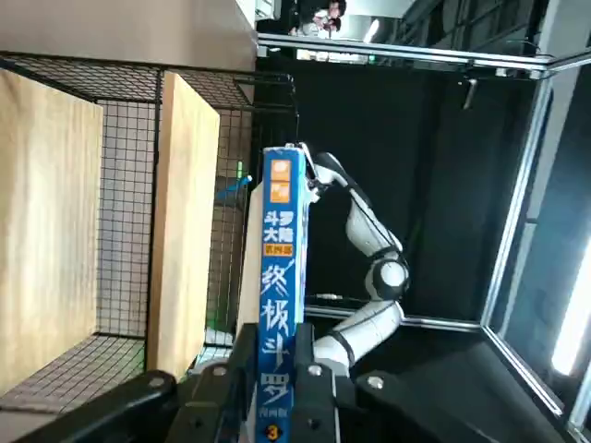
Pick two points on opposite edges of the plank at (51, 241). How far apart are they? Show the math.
True size ~ 27.9 cm
Opposite edges: (51, 89), (51, 360)
Size in pixels = 360 - 89 = 271 px
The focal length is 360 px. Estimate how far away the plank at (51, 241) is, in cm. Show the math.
Depth = focal length * true size / size in pixels = 360 * 27.9 / 271 = 37.1 cm
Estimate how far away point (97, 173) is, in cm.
43.1
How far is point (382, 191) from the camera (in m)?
1.532
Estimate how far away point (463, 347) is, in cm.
159.4
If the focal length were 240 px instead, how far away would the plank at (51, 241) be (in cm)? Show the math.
Depth = focal length * true size / size in pixels = 240 * 27.9 / 271 = 24.7 cm
